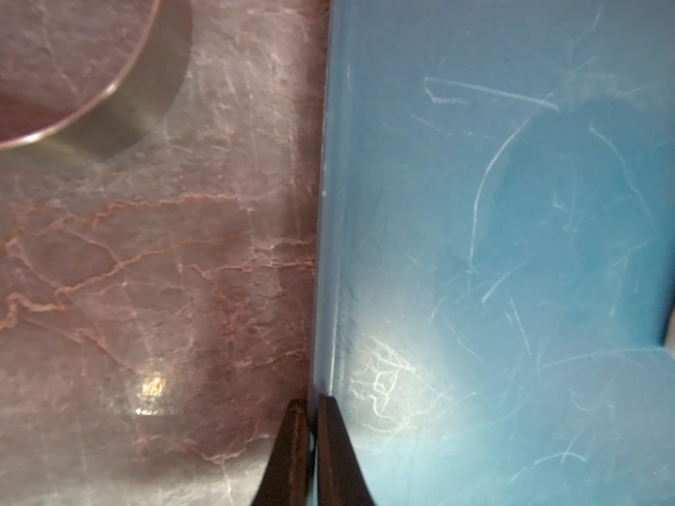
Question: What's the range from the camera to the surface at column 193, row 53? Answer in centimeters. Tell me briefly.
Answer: In camera coordinates, the surface at column 193, row 53 has a depth of 7.8 centimeters.

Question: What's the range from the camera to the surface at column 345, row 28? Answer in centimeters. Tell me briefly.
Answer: In camera coordinates, the surface at column 345, row 28 has a depth of 8.5 centimeters.

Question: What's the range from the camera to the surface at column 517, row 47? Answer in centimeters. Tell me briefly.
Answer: In camera coordinates, the surface at column 517, row 47 has a depth of 9.5 centimeters.

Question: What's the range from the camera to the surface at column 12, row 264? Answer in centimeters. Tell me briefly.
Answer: In camera coordinates, the surface at column 12, row 264 has a depth of 7.2 centimeters.

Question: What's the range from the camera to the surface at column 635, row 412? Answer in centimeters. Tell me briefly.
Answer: In camera coordinates, the surface at column 635, row 412 has a depth of 12.8 centimeters.

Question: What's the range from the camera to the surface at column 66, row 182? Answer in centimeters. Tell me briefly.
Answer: In camera coordinates, the surface at column 66, row 182 has a depth of 7.3 centimeters.

